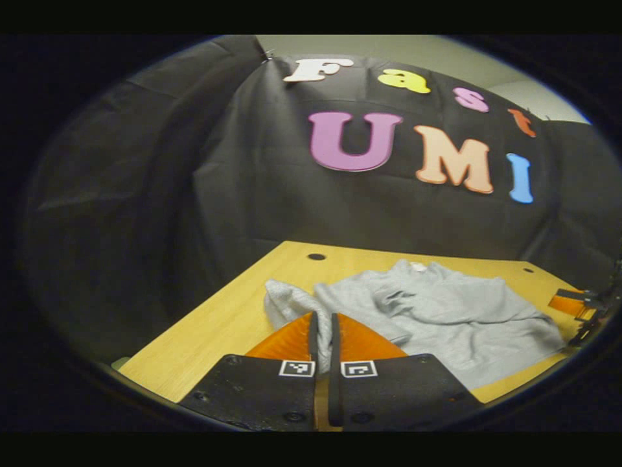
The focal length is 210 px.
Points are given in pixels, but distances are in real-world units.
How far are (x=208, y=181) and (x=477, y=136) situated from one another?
3.636ft

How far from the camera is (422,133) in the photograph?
2.020 ft

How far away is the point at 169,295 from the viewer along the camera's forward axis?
24.30 inches

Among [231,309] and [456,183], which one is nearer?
[231,309]

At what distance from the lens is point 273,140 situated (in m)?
0.713

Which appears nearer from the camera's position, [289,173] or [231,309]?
[231,309]

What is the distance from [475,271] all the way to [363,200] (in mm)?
525

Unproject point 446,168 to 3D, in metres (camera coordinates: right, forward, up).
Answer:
(0.508, 0.628, 0.286)

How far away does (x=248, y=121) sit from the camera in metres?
0.684

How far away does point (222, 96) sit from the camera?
0.617 m

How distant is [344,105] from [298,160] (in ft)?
1.032

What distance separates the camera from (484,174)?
1.887 feet

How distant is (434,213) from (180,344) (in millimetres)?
865

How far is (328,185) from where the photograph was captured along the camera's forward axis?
29.49 inches

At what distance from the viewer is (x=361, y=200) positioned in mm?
744

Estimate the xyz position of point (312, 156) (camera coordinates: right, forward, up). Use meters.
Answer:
(0.002, 0.728, 0.327)

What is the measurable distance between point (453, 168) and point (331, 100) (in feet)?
1.835

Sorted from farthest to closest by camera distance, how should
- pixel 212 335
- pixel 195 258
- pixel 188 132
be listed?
pixel 195 258 → pixel 188 132 → pixel 212 335

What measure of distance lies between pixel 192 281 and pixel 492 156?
4.547 feet

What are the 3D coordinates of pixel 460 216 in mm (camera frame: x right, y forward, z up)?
(574, 644, 81)

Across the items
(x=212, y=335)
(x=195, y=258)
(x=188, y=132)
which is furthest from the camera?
(x=195, y=258)

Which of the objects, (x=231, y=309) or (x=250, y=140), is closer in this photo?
(x=231, y=309)

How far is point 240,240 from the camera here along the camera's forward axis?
0.782 metres
